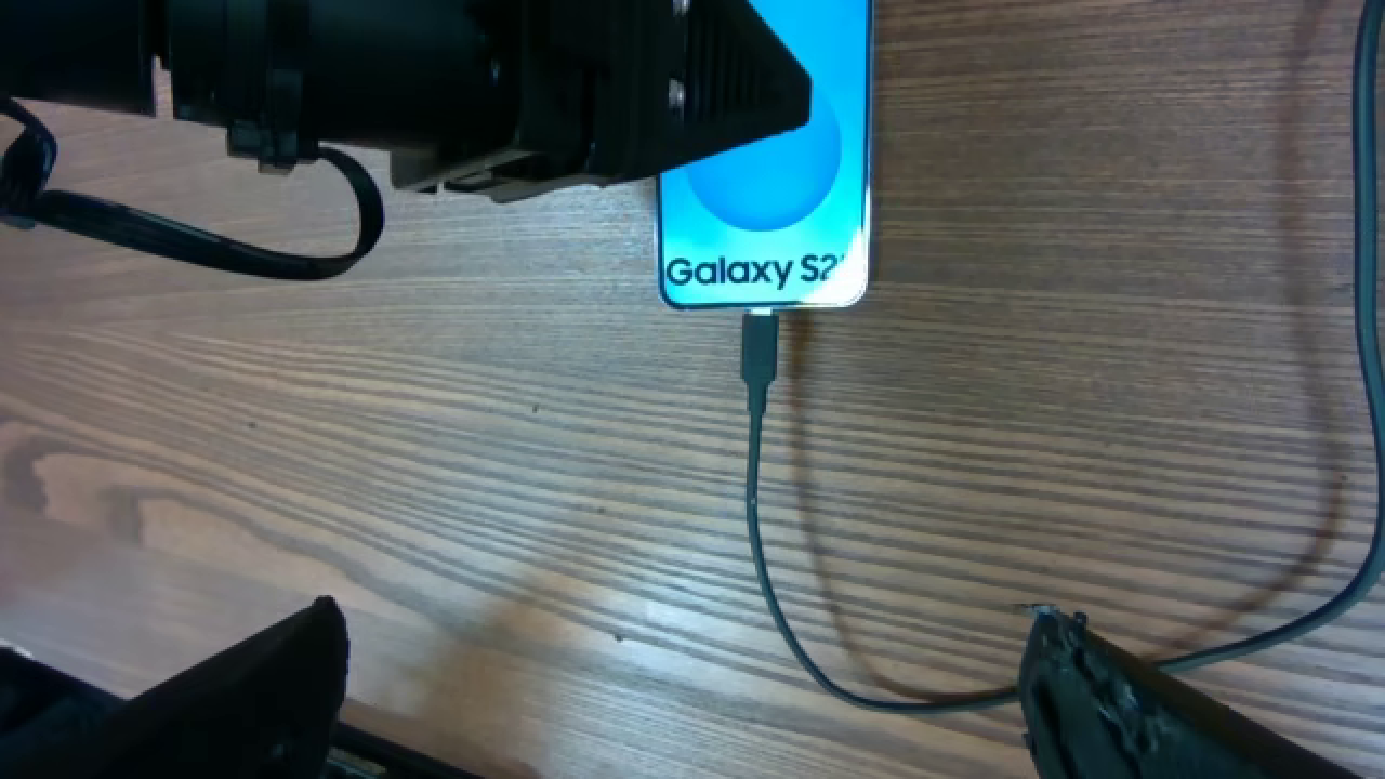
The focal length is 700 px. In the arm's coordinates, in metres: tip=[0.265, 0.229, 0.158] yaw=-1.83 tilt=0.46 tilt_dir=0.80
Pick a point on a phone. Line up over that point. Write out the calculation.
Phone: pixel (767, 204)
Spot straight below the gripper: (879, 395)
Offset right in the picture: about -0.038 m
Offset up in the picture: about 0.065 m
Picture right, in the arm's axes = (cos(yaw), sin(yaw)) = (cos(-1.83), sin(-1.83)) = (-0.256, -0.967)
Picture up, in the arm's axes = (-sin(yaw), cos(yaw)) = (0.967, -0.256)
Move = offset right * picture right + offset up * picture up = -0.038 * (-0.256, -0.967) + 0.065 * (0.967, -0.256) = (0.073, 0.020) m
Goal = tip + move = (0.265, 0.229) + (0.073, 0.020) = (0.338, 0.249) m
Length of the move = sqrt(0.073^2 + 0.020^2) = 0.076 m
Lined up before moving (within 0.02 m)? 0.076 >= 0.02, so no
